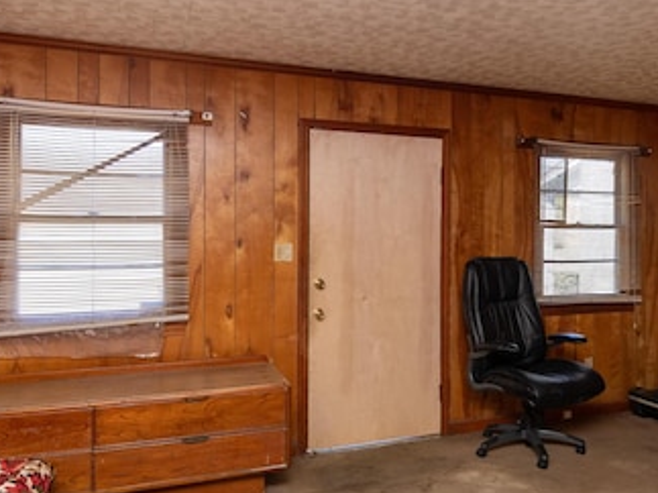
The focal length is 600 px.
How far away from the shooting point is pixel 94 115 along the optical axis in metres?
3.25

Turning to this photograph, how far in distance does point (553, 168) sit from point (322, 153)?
5.48ft

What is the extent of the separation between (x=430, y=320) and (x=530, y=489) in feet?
4.03

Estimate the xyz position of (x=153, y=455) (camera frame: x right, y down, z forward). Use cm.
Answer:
(-76, 93, 279)

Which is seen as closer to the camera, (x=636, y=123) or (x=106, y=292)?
(x=106, y=292)

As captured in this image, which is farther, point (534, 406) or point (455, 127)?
point (455, 127)

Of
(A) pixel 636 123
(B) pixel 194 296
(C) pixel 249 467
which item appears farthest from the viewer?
(A) pixel 636 123

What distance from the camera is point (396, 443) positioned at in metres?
3.76

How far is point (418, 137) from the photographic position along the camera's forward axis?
3835 mm

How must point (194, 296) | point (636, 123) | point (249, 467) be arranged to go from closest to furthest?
point (249, 467) → point (194, 296) → point (636, 123)

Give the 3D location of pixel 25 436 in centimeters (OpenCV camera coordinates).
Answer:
(-123, 79, 265)

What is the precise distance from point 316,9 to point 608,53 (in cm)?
160

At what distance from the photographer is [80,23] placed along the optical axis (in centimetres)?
298

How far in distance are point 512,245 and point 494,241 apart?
147mm

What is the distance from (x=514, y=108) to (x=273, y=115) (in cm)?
164

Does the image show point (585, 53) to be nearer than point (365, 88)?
Yes

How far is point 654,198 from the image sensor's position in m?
4.32

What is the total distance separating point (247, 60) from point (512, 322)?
2.21 meters

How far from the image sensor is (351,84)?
12.1 ft

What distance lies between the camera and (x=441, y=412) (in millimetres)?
3879

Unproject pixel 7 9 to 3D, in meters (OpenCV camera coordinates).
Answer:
(-1.39, -1.04, 2.84)

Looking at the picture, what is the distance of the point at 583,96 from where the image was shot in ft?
13.4

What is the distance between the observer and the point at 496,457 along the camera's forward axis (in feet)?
11.2
